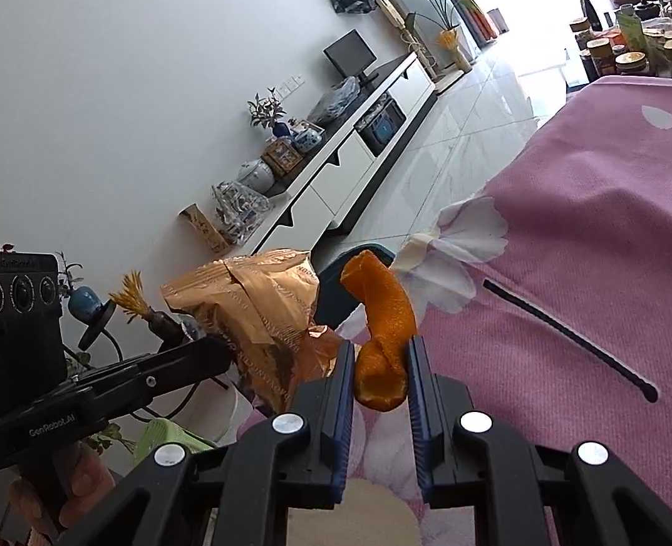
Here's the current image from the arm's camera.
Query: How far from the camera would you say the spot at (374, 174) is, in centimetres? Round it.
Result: I'd say 211 centimetres.
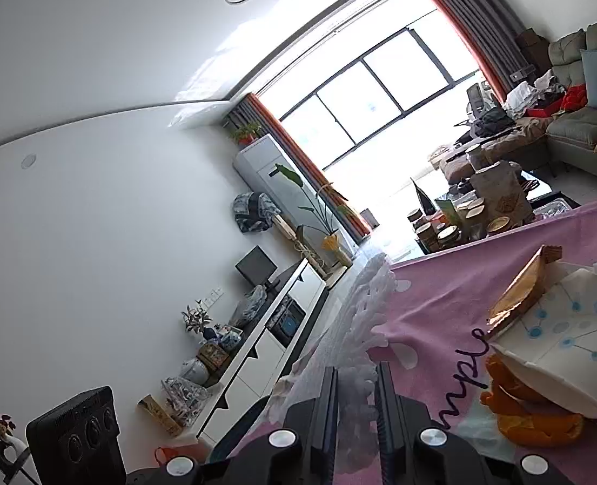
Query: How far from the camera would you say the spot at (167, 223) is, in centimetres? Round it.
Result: I'd say 265 centimetres.
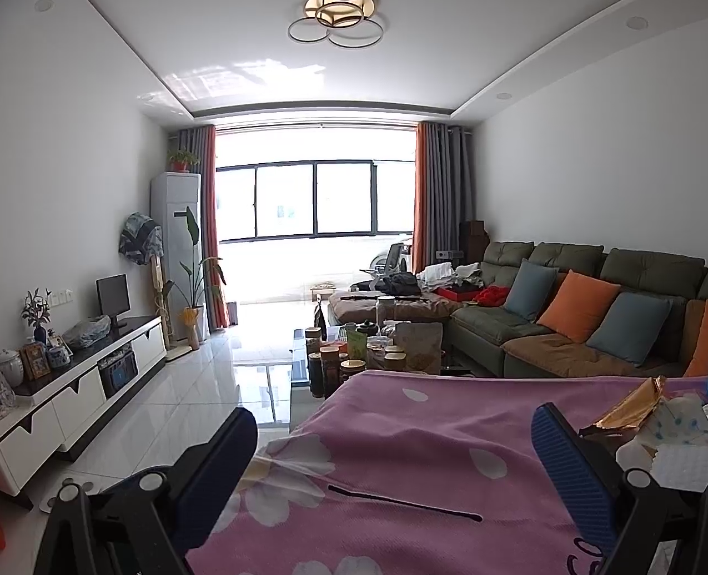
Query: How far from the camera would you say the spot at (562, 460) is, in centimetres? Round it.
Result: I'd say 7 centimetres.
